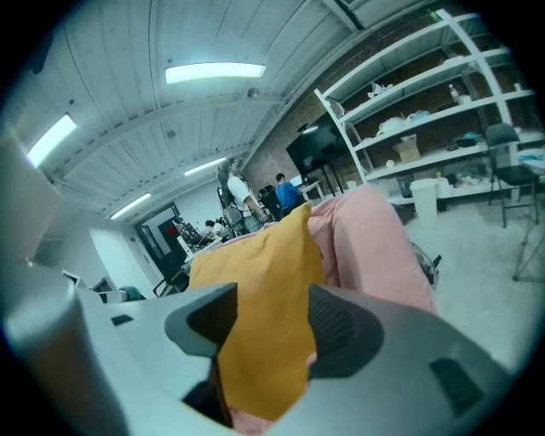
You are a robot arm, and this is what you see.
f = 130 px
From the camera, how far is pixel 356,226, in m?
Approx. 0.218m
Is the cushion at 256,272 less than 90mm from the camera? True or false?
False
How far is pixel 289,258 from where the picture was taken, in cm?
Approx. 19.2cm
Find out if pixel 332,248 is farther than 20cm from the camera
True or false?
True
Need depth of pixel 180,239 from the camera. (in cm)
Approx. 151.7cm
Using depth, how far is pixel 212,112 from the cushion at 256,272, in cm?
Approx. 290.6cm
